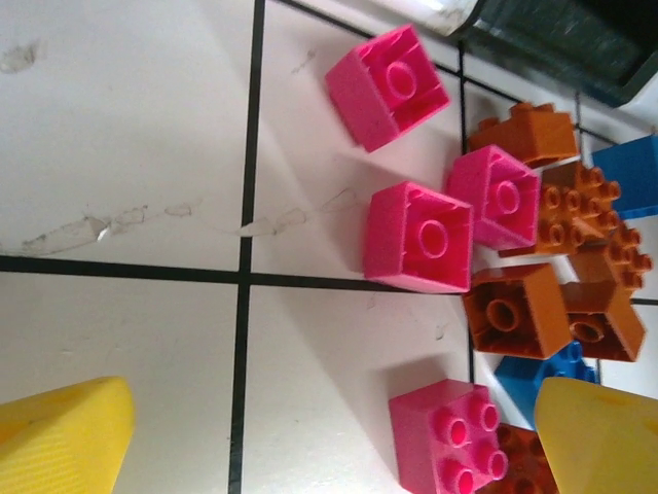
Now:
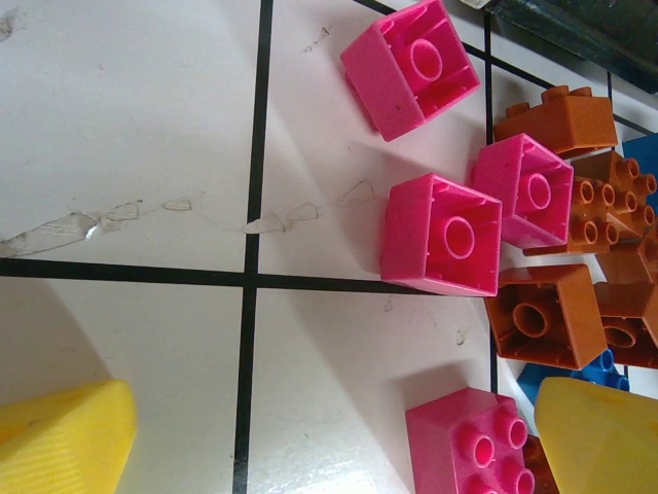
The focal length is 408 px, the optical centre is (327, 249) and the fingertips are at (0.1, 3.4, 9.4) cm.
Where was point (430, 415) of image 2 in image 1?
[411, 403]
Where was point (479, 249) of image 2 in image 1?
[452, 249]
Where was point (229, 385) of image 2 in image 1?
[226, 375]
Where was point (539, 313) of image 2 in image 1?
[509, 308]
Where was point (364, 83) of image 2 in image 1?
[346, 101]
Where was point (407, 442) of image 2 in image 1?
[390, 427]
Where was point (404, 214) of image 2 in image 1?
[383, 218]
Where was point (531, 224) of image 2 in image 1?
[500, 227]
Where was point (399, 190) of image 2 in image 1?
[379, 197]
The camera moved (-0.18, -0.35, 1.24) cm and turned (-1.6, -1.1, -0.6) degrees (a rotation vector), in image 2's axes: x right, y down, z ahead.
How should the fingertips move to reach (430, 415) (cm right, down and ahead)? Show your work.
Same point in image 1: (411, 403)
Lens distortion: small
Without the rotation = (411, 403) rotated by (1.6, 1.1, 0.6) degrees = (417, 392)
Parallax in y = 392 - 415 = -23 px
Pixels from centre = 392 - 249 = 143 px
Depth = (focal length · move down - pixels from centre · move ahead) / parallax = (408 · (-0.35) - 143 · 1.24) / (-23) = (-142.8 - 177.32) / (-23) = -320.12 / (-23) = 13.9 cm
Right of the camera = (x - centre x) · depth / focal length = (430 - 327) · 13.9 / 408 = 3.5 cm
Down from the camera = (y - centre y) · depth / focal length = (415 - 249) · 13.9 / 408 = 5.7 cm
Offset = (right, down, depth) - fingertips = (3.5, 5.7, 13.9) - (0.1, 3.4, 9.4) = (3.4, 2.3, 4.5) cm
Between the fingers? no
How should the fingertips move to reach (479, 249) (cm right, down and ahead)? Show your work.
Same point in image 1: (452, 249)
Lens distortion: small
Without the rotation = (452, 249) rotated by (1.6, 1.1, 0.6) degrees = (461, 239)
Parallax in x = 461 - 479 = -18 px
Pixels from centre = 461 - 327 = 134 px
Depth = (focal length · move right - pixels from centre · move ahead) / parallax = (408 · (-0.18) - 134 · 1.24) / (-18) = (-73.44 - 166.16) / (-18) = -239.6 / (-18) = 13.3 cm
Right of the camera = (x - centre x) · depth / focal length = (479 - 327) · 13.3 / 408 = 5.0 cm
Down from the camera = (y - centre y) · depth / focal length = (249 - 249) · 13.3 / 408 = 0.0 cm
Offset = (right, down, depth) - fingertips = (5.0, 0.0, 13.3) - (0.1, 3.4, 9.4) = (4.9, -3.4, 3.9) cm
Between the fingers? no
